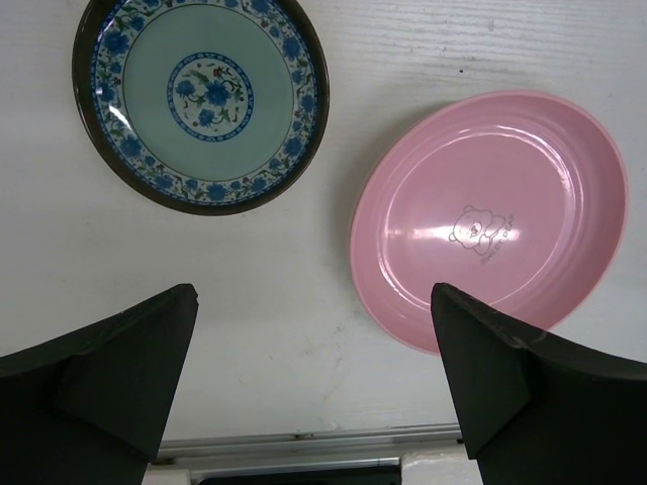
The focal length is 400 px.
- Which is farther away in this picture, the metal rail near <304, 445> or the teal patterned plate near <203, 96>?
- the metal rail
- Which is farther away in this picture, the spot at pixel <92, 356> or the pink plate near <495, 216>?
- the pink plate near <495, 216>
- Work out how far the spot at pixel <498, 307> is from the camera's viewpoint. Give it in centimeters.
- 31.8 centimeters
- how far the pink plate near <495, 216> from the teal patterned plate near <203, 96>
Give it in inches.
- 8.8 inches
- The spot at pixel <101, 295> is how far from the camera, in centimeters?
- 29.8 centimeters
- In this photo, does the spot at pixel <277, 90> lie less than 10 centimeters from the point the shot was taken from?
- nope
